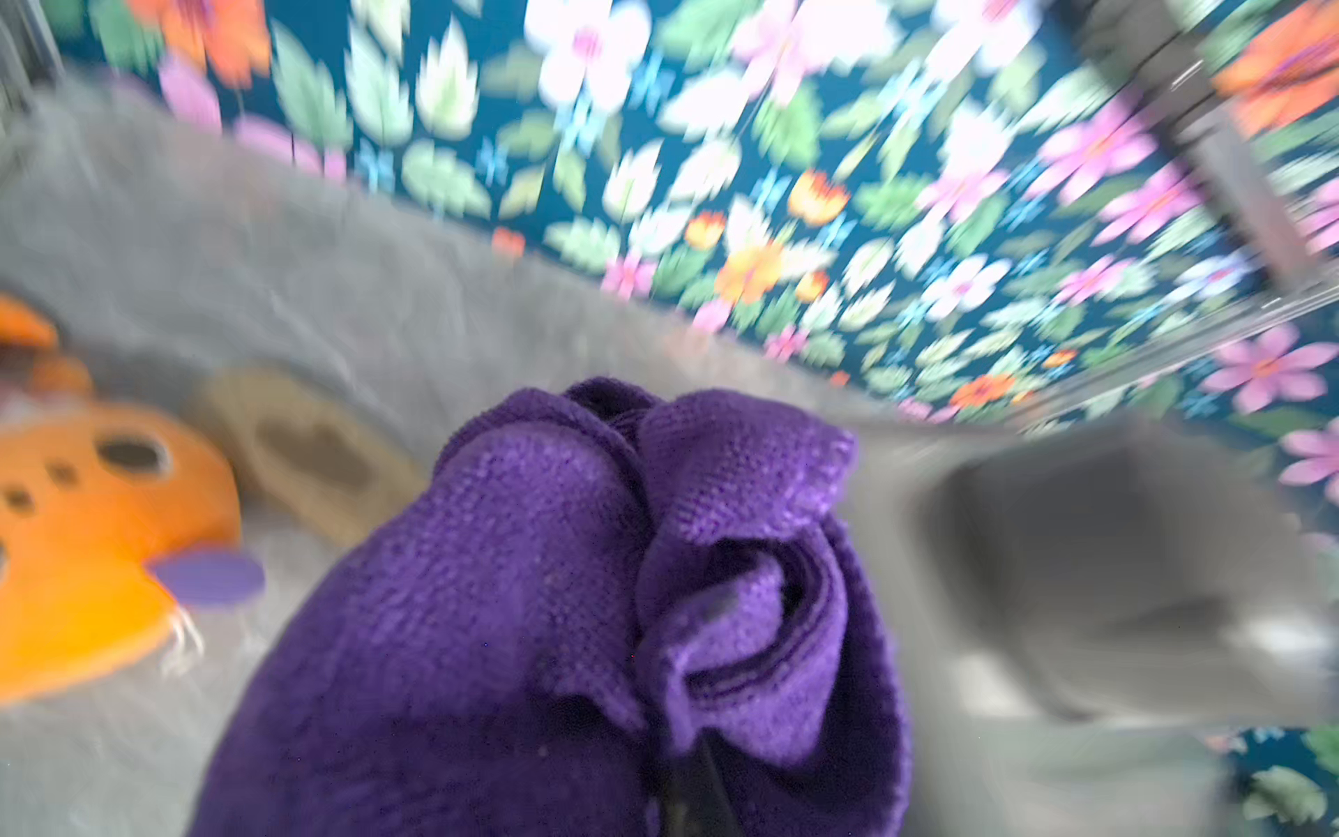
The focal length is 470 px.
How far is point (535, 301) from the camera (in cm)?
47.8
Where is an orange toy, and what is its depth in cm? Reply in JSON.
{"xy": [118, 492], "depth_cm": 19.0}
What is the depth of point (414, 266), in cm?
42.1
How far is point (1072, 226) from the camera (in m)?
0.496
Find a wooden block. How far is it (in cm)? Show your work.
Pixel: (304, 455)
Edge pixels: (273, 502), (334, 402)
Span in pixels = √((334 - 273)² + (502 - 402)²) = 117 px
True span ≈ 6.7 cm
Depth = focal length · true span / span in pixels = 470 · 6.7 / 117 = 26.9 cm
